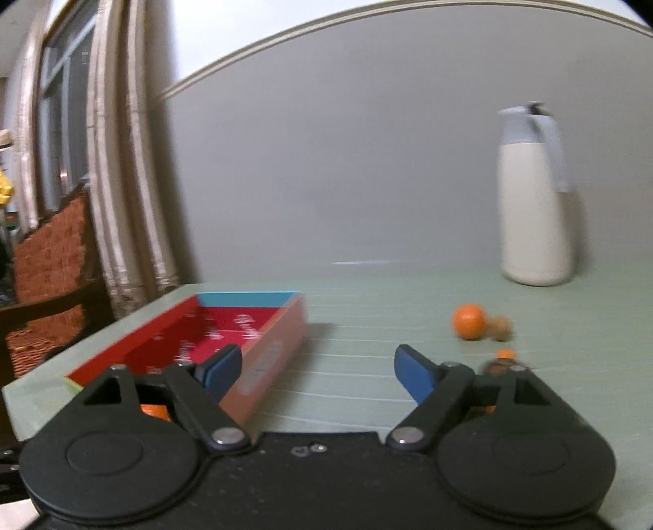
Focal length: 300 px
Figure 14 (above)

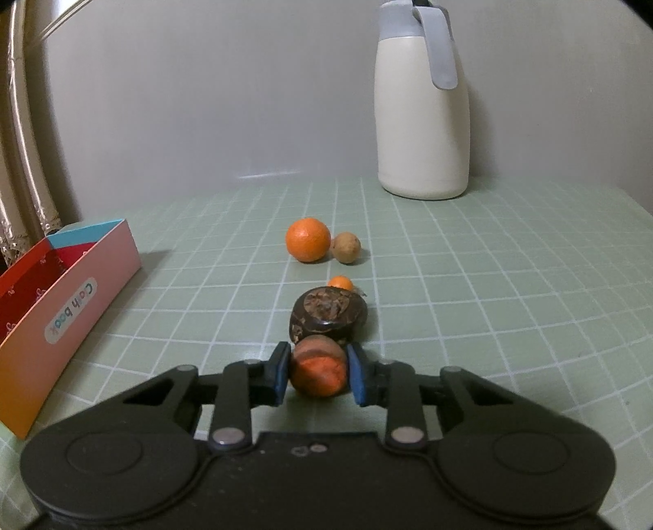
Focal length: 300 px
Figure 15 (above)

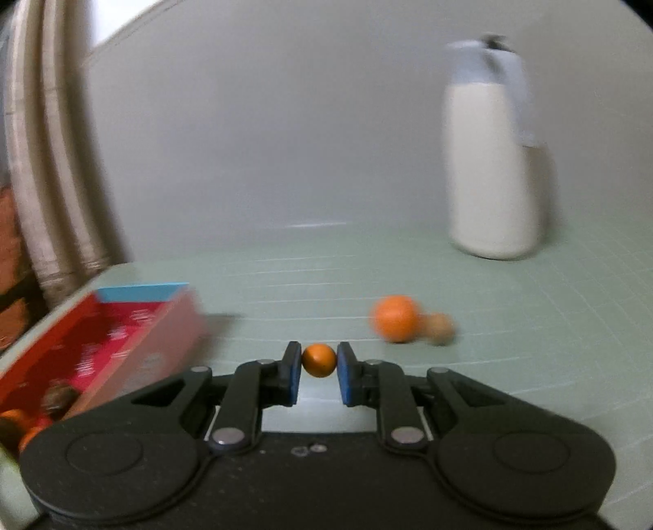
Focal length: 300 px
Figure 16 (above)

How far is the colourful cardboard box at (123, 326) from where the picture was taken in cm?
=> 34
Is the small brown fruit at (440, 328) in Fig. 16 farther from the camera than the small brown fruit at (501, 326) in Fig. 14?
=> No
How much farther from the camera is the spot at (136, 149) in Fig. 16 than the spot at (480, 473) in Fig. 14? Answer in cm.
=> 49
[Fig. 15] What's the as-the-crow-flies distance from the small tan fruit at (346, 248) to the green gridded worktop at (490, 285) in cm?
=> 12
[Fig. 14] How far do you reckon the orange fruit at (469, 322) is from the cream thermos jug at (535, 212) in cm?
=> 21
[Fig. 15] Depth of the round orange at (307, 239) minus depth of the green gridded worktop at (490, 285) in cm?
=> 4
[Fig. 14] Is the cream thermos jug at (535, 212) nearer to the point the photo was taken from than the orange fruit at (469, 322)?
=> No
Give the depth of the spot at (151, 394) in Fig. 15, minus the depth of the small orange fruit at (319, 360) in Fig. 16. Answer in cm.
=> -5
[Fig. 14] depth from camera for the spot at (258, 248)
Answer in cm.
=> 70
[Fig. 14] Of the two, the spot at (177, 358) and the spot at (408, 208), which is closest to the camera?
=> spot at (177, 358)
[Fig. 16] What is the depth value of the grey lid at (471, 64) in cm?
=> 25
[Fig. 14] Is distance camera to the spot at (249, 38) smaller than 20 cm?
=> No
